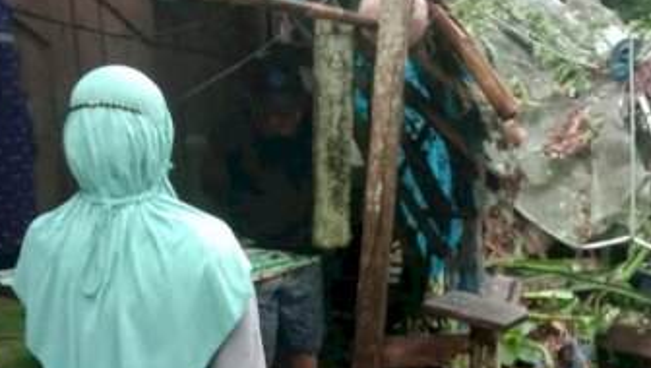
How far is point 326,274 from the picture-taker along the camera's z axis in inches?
236

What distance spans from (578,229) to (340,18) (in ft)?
17.0

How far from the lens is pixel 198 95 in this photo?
236 inches

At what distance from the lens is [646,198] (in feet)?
27.7

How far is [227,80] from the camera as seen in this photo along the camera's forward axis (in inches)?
244

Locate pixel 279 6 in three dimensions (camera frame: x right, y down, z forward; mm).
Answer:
(-147, -582, 3304)

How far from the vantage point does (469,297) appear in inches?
147

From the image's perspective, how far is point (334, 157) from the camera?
404 centimetres

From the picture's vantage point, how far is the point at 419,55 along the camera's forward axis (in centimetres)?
476

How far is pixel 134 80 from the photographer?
7.80 ft

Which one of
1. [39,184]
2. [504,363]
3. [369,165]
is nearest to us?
[369,165]

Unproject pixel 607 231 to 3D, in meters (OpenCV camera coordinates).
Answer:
(2.43, 0.41, 8.35)

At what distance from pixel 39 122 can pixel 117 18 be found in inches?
30.7

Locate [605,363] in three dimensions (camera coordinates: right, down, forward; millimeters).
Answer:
(2012, 1286, 6903)

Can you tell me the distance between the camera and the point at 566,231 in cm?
833

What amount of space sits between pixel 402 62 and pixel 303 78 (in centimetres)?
195

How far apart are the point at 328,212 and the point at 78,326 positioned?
72.0 inches

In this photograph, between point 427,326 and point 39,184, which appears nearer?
point 39,184

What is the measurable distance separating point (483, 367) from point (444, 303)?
278mm

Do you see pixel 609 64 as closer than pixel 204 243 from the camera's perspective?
No

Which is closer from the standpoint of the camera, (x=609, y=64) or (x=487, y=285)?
(x=487, y=285)

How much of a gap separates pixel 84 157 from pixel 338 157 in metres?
1.80

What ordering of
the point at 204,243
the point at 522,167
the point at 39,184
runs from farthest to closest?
the point at 522,167
the point at 39,184
the point at 204,243
